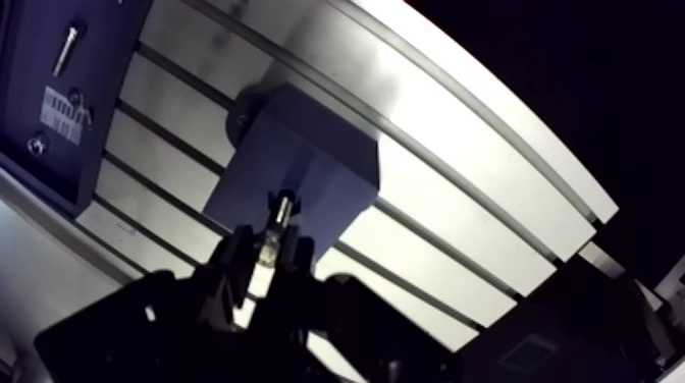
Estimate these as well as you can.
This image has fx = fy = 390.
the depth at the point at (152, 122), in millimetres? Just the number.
276

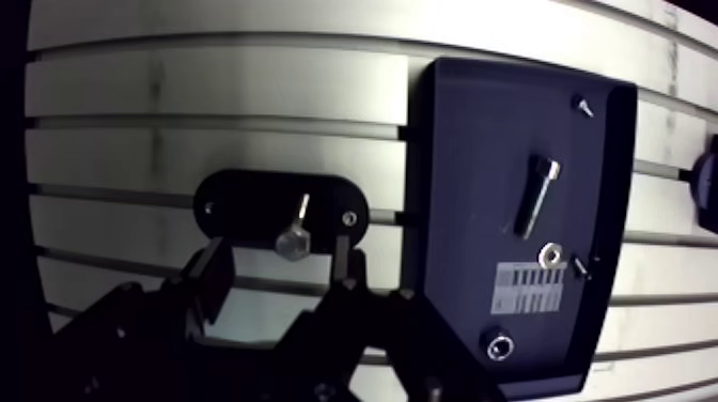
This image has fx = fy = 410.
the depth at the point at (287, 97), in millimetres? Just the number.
224

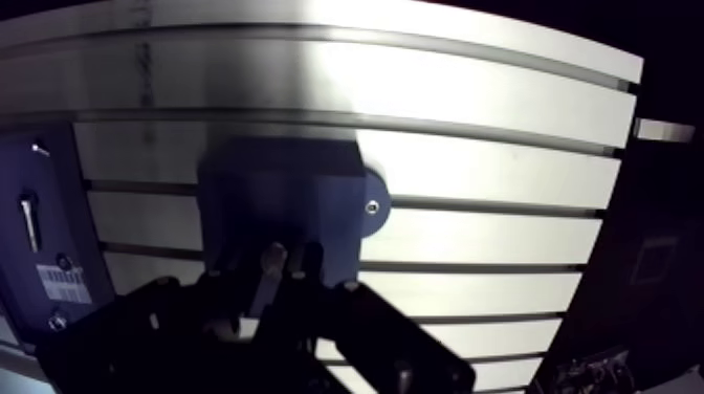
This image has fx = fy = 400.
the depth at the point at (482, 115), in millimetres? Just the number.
231

